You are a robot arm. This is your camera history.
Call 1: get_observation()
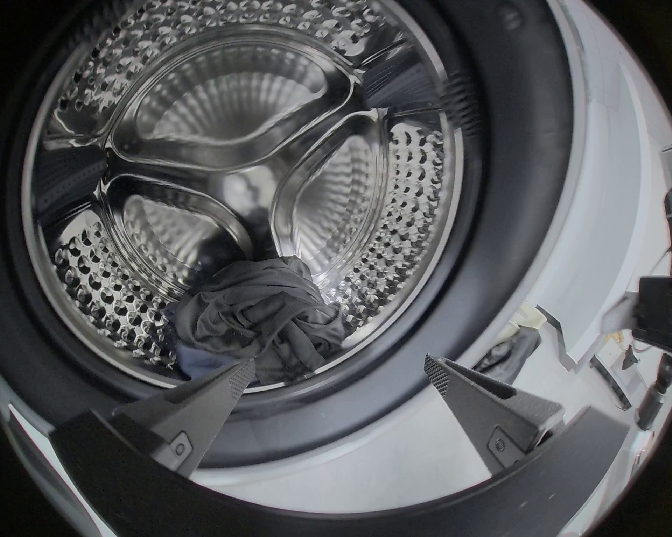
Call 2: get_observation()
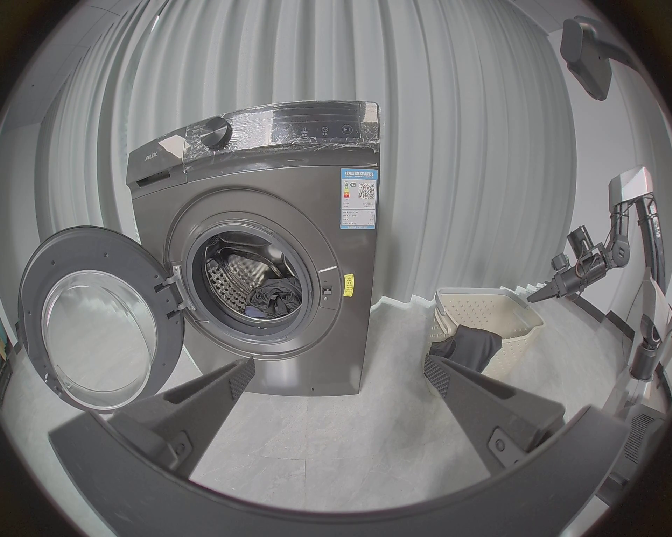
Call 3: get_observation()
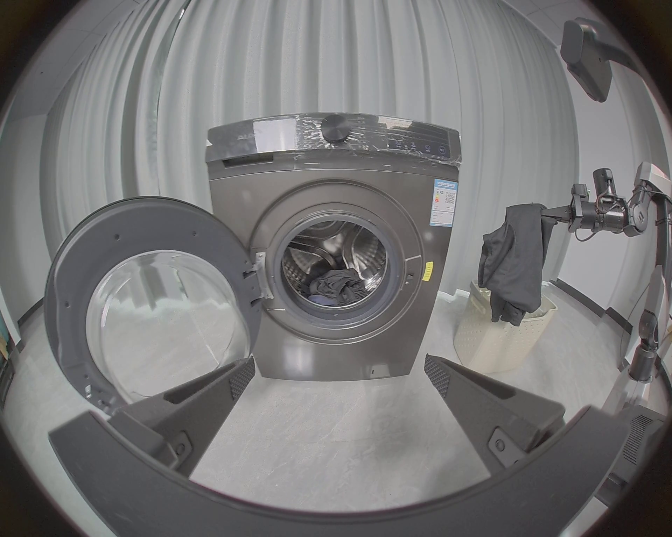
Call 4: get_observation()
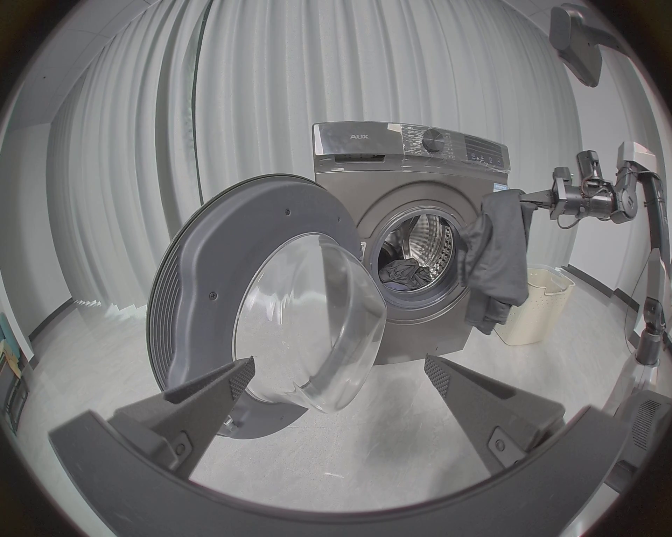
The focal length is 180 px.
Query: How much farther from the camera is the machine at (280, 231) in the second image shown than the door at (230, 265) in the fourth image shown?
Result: 18.7 cm
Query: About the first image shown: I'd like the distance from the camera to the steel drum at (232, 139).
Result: Roughly 19.8 cm
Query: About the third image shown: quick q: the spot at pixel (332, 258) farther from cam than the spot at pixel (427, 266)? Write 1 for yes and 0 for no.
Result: 1
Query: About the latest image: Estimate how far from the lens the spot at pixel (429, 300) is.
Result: Roughly 57.7 cm
